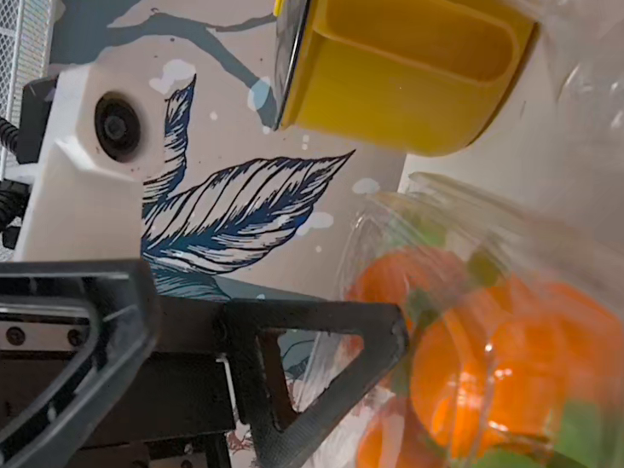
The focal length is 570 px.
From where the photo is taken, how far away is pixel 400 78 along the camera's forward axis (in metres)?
0.325

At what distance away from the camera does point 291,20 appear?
0.337m

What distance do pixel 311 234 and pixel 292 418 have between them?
39.3cm

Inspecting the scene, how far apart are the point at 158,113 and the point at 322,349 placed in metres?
0.100

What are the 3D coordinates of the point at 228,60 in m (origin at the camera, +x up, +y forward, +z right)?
(0.146, 0.569, -0.080)

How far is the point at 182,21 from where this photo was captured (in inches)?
22.07

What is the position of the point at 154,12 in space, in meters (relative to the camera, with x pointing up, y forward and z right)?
(0.183, 0.558, -0.145)

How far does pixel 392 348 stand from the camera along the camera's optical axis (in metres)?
0.180

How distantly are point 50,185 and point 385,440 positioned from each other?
0.445 ft

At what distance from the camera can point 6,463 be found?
11.1 cm

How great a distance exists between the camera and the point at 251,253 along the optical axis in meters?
0.589

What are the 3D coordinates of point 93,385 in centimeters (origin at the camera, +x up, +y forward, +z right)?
(-2.8, 10.7, -4.3)

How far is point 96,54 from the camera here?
555 millimetres

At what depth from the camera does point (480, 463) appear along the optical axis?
155 millimetres

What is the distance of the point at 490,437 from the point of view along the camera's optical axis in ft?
0.506
